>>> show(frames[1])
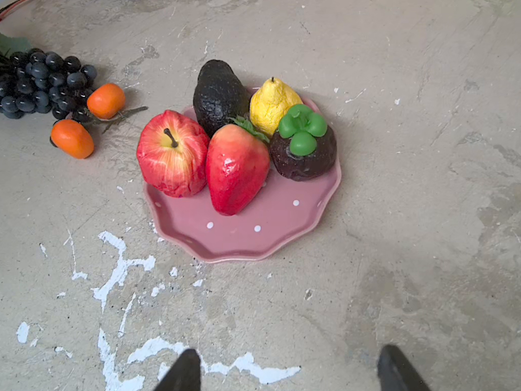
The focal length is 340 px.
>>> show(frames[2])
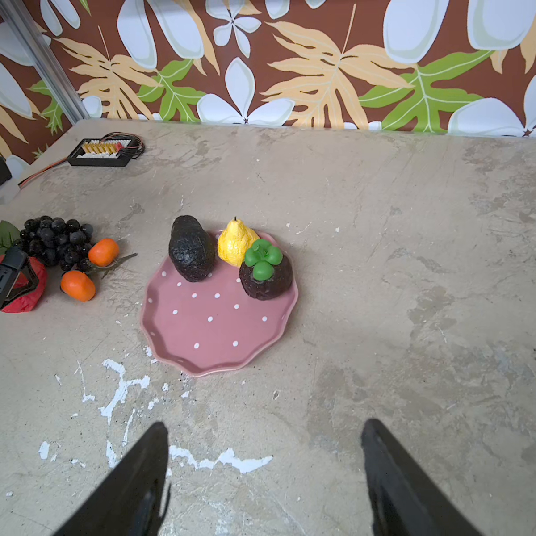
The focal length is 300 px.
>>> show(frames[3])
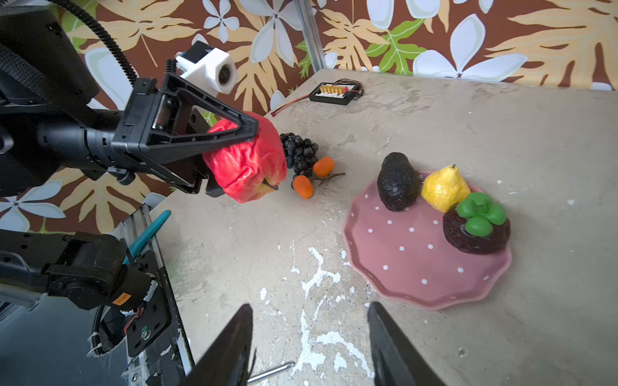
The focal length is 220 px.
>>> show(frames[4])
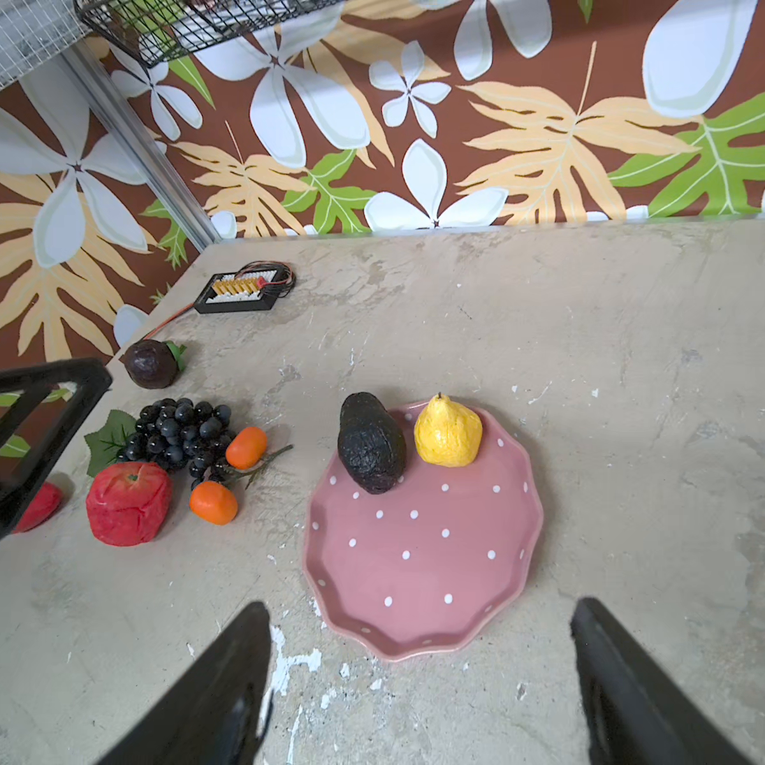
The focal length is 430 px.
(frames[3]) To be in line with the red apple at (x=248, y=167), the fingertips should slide 4.6 cm left.
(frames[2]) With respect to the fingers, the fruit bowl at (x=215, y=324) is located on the left.
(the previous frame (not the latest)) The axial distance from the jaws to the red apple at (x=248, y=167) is 10.3 cm.
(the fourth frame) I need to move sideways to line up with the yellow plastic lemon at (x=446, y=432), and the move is 2.6 cm right.
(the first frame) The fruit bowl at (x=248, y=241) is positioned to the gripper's left.
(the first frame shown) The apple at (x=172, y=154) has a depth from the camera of 29.3 cm.
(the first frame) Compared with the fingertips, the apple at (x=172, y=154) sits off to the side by 9.4 cm left.
